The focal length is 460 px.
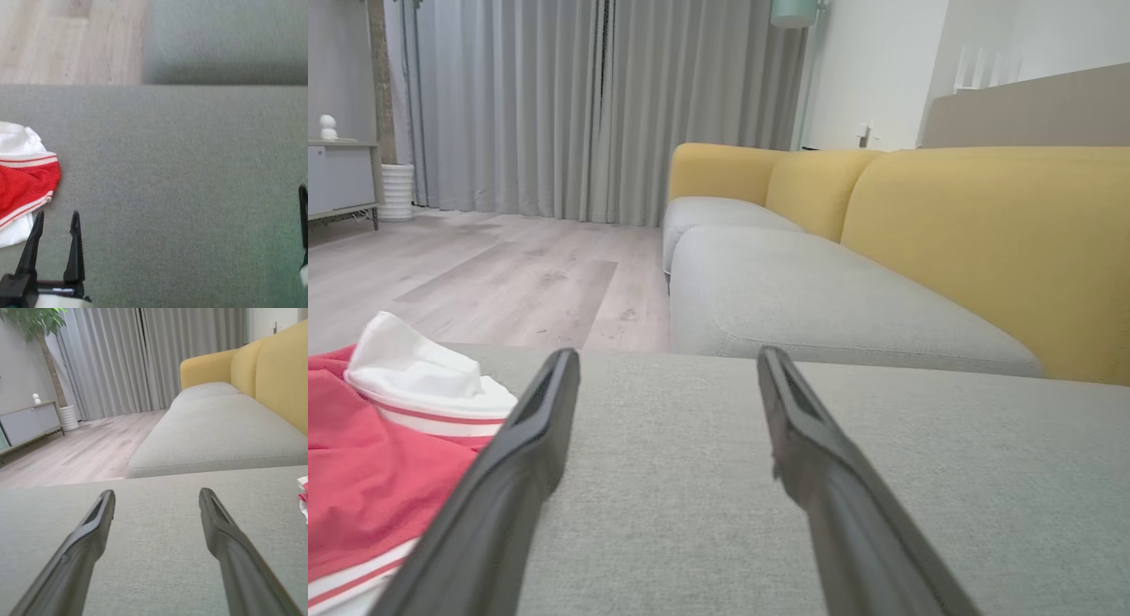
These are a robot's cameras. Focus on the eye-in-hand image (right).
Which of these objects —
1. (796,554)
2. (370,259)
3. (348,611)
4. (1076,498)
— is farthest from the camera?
(370,259)

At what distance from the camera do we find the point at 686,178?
2.860 meters

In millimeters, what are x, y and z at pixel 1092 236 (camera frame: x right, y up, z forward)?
(587, 113, 774)

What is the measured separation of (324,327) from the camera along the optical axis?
1.227 metres

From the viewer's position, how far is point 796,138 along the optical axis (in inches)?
140.03

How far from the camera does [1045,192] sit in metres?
0.886

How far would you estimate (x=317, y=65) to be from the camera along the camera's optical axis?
2.282 meters

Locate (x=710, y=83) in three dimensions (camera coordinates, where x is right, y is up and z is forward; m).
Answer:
(-0.068, 1.700, 3.510)

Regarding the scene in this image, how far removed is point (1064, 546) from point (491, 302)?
170.3 cm

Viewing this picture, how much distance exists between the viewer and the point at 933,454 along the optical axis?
13.64 inches

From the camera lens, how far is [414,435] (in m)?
0.257

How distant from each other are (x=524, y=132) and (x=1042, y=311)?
3558 mm

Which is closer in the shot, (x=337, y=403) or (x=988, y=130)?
(x=337, y=403)

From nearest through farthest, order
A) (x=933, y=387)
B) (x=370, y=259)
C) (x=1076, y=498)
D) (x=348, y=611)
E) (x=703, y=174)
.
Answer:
(x=348, y=611)
(x=1076, y=498)
(x=933, y=387)
(x=370, y=259)
(x=703, y=174)

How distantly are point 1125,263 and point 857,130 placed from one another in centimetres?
194.6

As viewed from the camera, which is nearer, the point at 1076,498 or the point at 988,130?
the point at 1076,498

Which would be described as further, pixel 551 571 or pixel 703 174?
pixel 703 174

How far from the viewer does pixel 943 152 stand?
131.4 cm

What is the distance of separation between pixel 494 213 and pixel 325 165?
4.989ft

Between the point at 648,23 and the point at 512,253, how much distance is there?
212.5 centimetres

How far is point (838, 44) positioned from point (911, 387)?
295.9 cm

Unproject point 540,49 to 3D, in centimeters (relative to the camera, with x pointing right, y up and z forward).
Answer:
(-130.6, 191.5, 326.2)

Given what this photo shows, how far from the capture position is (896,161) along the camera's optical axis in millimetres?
1500
